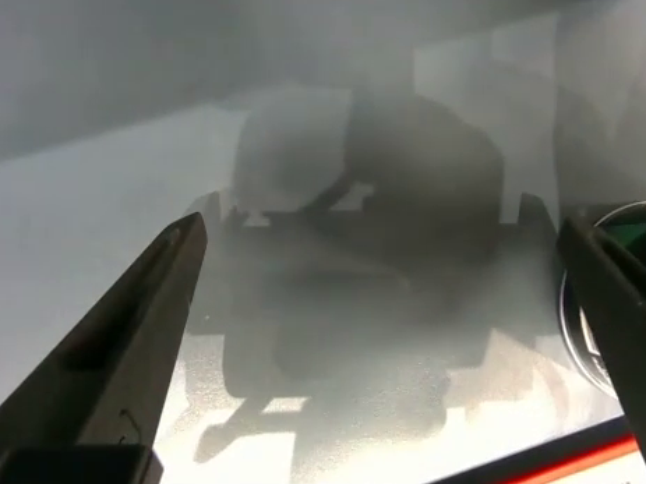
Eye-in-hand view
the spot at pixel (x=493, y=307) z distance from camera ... 14.6 cm
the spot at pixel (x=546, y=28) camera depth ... 15.3 cm
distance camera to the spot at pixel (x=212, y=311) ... 14.8 cm
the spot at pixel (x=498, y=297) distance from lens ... 14.6 cm
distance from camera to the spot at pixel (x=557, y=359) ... 14.4 cm
